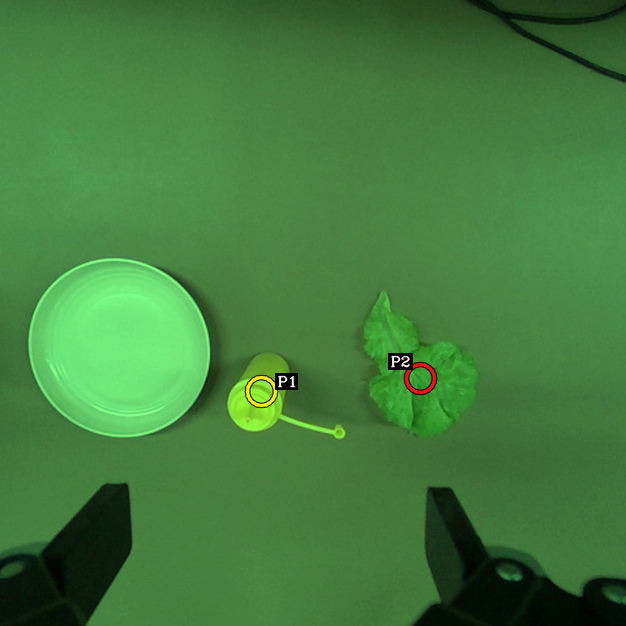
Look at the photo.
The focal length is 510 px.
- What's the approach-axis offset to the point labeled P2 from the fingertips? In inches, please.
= 15.5
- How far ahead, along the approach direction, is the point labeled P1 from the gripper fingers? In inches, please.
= 10.3
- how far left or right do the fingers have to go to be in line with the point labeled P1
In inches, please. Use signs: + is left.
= 1.3
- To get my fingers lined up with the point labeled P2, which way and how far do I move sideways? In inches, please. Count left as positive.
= -5.1
